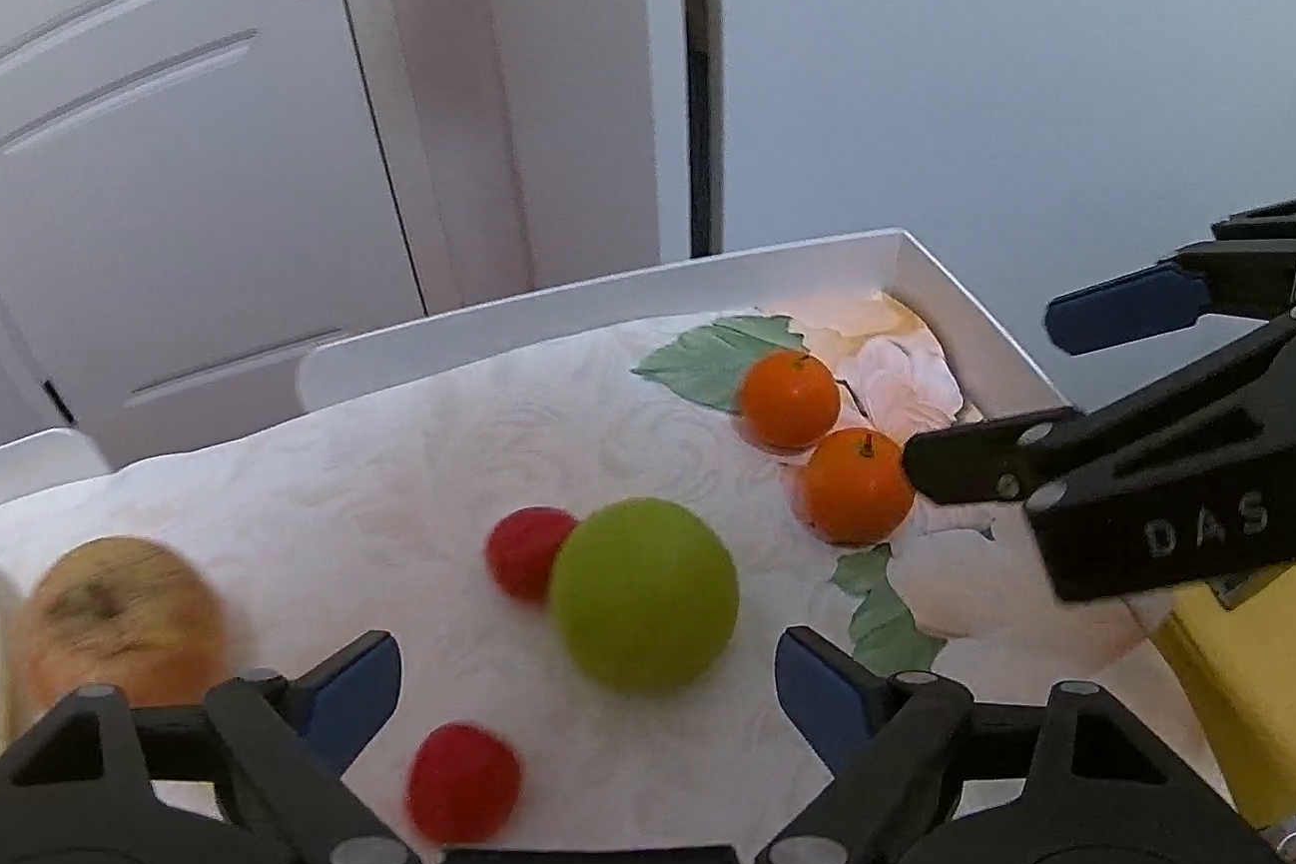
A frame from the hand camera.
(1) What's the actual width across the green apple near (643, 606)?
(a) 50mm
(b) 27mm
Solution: a
